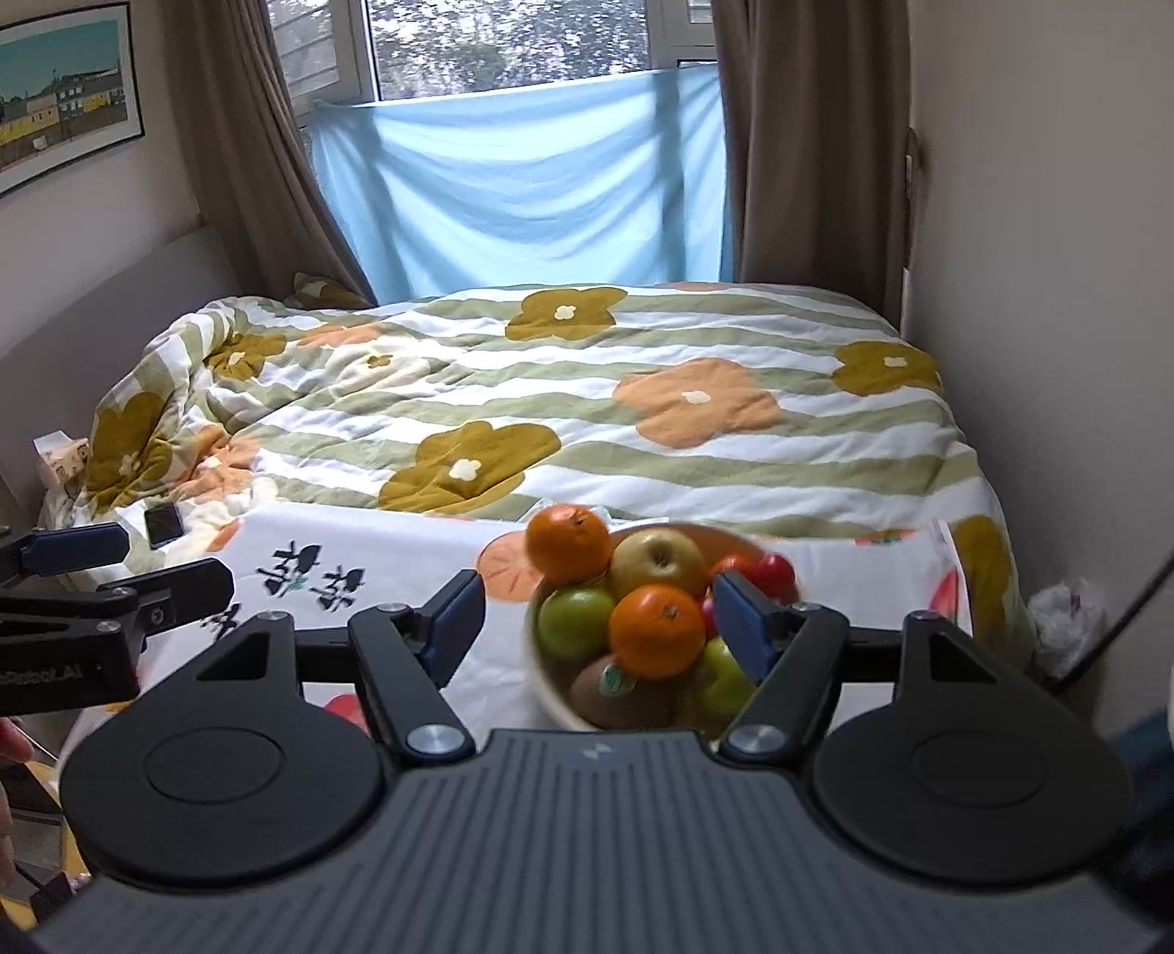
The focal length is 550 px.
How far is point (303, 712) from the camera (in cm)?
5.7
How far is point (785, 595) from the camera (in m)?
0.35
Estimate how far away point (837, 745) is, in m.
0.05
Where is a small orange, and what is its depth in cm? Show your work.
Position in the image: (658, 624)
Opposite edges: (608, 632), (705, 632)
Size in pixels = 705 - 608 = 97 px
True size ≈ 5.8 cm
Distance = focal length · true size / size in pixels = 550 · 5.8 / 97 = 32.9 cm
